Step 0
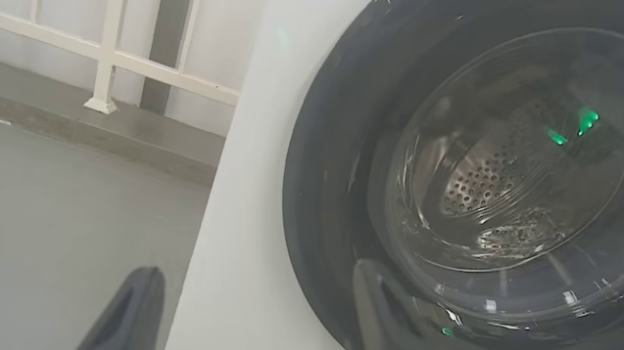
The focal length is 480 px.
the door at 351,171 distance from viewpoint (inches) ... 17.8
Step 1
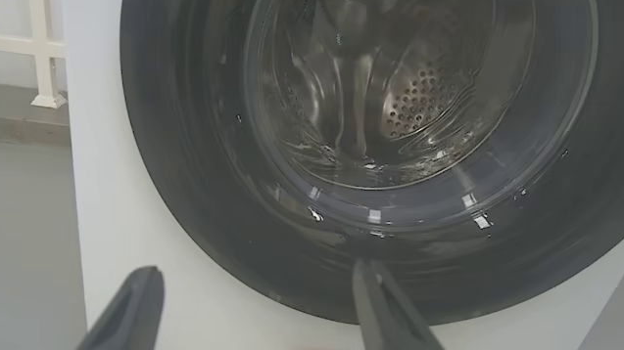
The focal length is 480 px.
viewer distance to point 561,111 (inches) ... 18.1
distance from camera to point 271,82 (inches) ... 17.6
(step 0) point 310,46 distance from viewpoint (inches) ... 16.7
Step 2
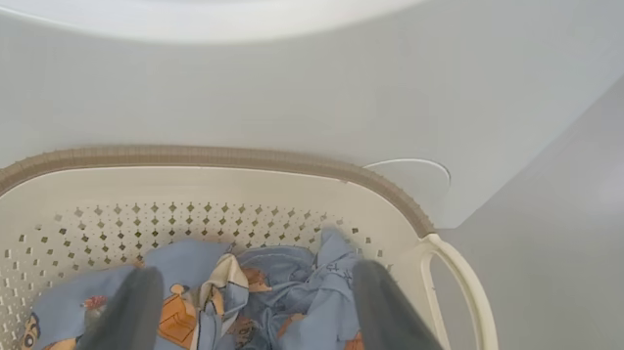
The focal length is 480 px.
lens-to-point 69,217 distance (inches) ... 12.2
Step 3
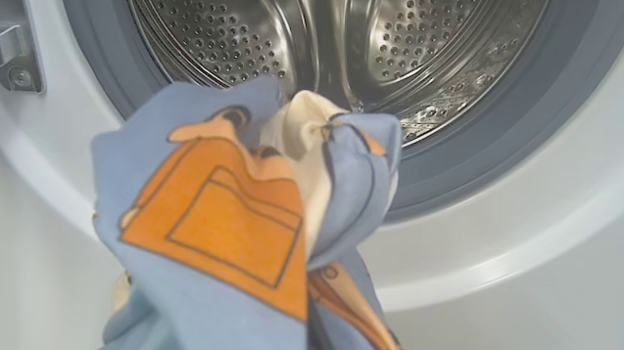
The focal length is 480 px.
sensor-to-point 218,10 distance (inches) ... 25.1
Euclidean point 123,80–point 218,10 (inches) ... 14.5
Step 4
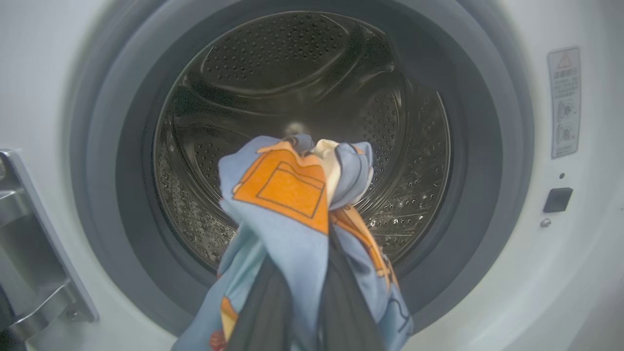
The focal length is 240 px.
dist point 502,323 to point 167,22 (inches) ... 14.5
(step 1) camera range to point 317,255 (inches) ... 18.8
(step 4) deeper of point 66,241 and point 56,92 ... point 66,241
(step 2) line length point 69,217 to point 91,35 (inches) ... 5.3
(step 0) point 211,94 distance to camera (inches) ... 50.3
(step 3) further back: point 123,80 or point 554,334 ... point 554,334
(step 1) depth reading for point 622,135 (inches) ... 17.4
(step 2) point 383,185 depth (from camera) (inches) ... 13.3
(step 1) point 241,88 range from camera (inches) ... 16.9
